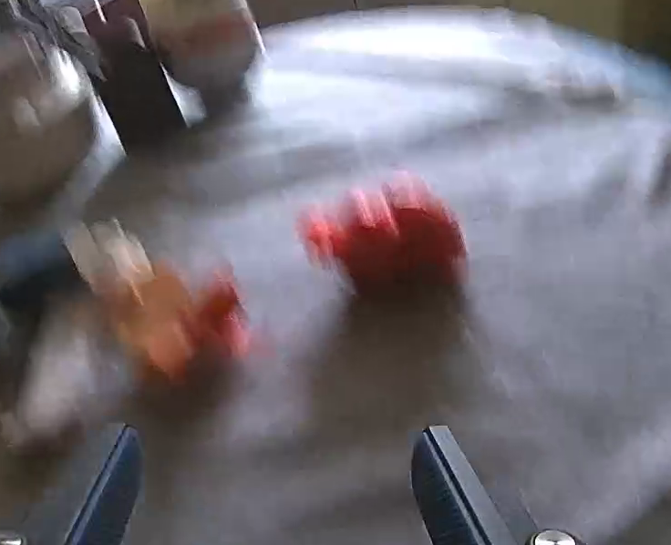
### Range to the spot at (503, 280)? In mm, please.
Its depth is about 302 mm.

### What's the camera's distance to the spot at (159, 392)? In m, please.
I'd say 0.292 m.

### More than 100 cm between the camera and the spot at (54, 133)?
No

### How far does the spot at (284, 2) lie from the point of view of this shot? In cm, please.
It's 148.9 cm away.

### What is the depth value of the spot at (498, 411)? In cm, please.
24.0 cm, roughly.

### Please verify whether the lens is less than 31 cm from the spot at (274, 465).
Yes

